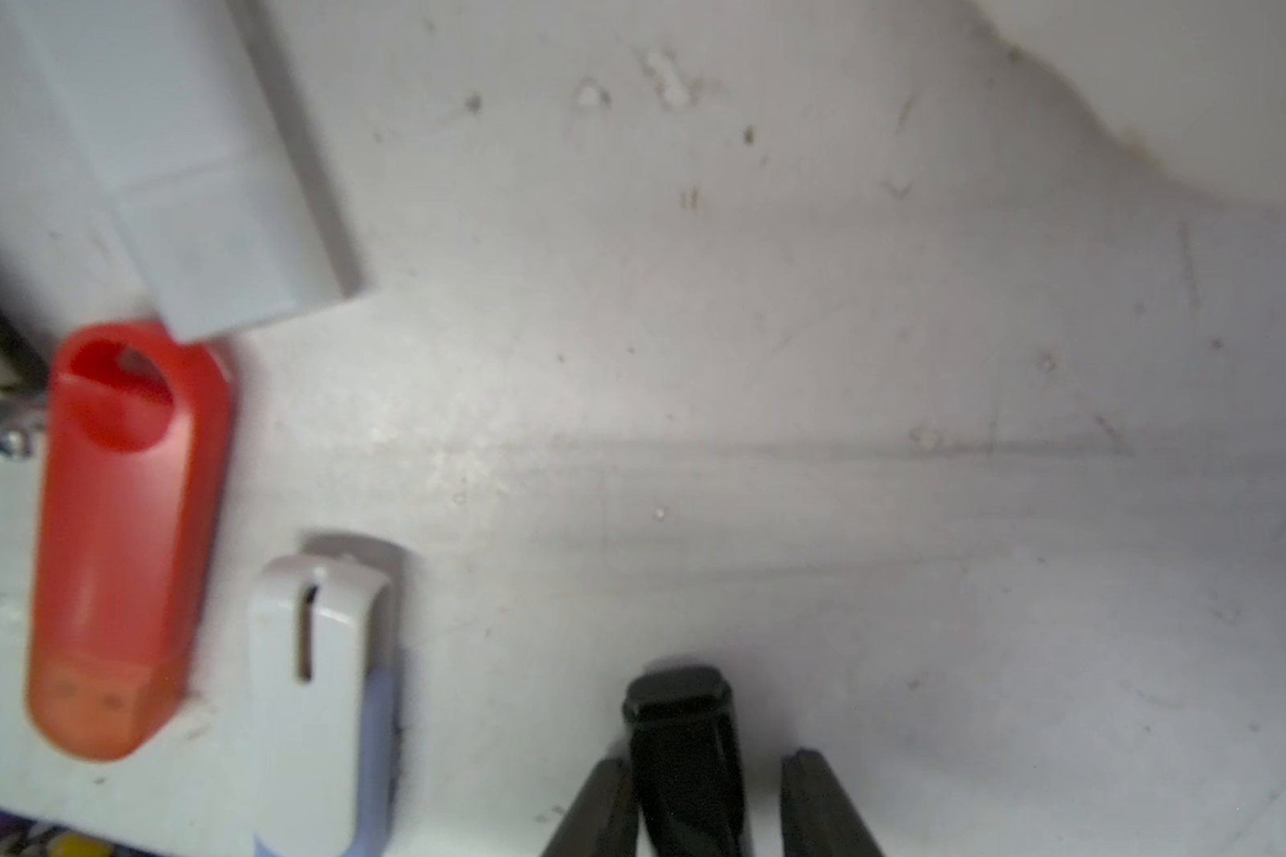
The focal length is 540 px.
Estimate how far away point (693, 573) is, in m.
0.086
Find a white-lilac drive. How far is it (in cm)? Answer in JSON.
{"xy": [318, 729], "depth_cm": 8.2}
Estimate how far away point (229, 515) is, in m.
0.080
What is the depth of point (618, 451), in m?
0.080
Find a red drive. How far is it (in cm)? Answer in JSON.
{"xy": [124, 546], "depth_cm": 7.4}
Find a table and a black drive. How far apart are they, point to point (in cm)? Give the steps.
Table: pixel (947, 421), depth ~ 8.1 cm
Black drive: pixel (692, 806), depth ~ 8.6 cm
Difference in the image plane ~ 6.8 cm
Depth difference = 8.6 - 8.1 = 0.5 cm
Straight-line distance = sqrt(difference in the image plane**2 + depth difference**2) = sqrt(6.8**2 + 0.5**2) = 6.8 cm
